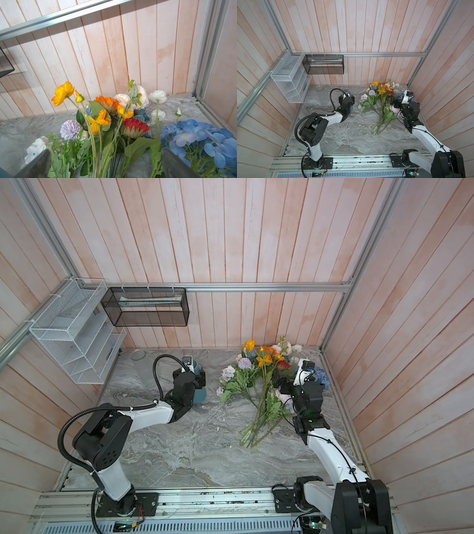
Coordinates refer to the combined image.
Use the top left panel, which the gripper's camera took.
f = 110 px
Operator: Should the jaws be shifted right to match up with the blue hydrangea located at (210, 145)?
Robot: yes
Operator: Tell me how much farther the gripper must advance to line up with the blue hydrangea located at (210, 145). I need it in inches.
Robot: 3.0
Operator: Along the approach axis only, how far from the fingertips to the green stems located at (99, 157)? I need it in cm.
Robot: 10.5
